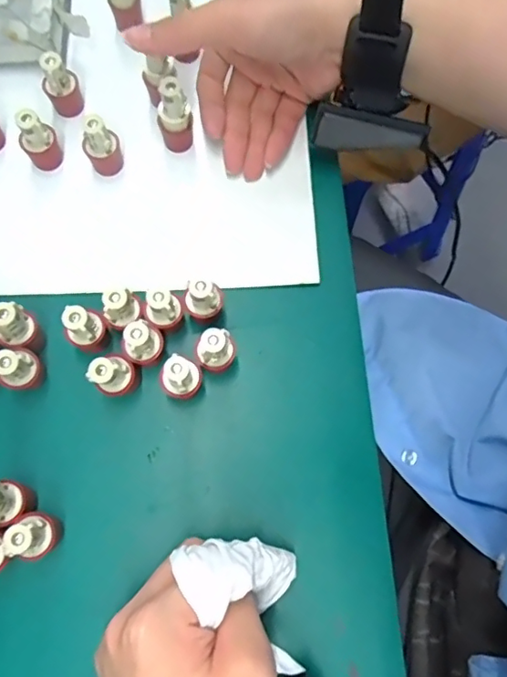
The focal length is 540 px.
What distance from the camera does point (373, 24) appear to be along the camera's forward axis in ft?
0.96

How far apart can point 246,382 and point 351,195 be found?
19.12 inches

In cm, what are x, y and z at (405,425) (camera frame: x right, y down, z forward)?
(11.6, 6.7, 41.2)

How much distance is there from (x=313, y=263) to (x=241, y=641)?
0.719 feet

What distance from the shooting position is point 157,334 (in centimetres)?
31.7

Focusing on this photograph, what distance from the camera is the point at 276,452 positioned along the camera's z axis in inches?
12.93

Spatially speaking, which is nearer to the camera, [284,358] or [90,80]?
[284,358]

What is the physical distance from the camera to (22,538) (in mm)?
267

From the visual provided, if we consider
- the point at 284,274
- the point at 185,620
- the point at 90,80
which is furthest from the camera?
the point at 90,80

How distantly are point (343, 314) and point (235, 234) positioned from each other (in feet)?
0.29

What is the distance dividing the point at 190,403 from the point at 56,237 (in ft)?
0.48

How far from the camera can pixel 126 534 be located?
0.31m

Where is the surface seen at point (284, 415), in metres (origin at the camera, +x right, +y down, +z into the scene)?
(0.019, 0.047, 0.332)

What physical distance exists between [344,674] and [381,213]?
98.9 centimetres

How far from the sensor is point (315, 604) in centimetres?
30.8

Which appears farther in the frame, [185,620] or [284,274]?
[284,274]

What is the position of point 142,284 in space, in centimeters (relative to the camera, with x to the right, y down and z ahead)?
(-7.3, -3.6, 35.7)

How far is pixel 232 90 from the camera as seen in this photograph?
36.5 centimetres

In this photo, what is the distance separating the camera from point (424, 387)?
413mm

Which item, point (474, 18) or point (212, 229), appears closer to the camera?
point (474, 18)

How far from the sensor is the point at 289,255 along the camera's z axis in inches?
13.89

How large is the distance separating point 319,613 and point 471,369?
21.9 centimetres

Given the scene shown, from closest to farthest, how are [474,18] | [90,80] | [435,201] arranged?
[474,18] < [90,80] < [435,201]
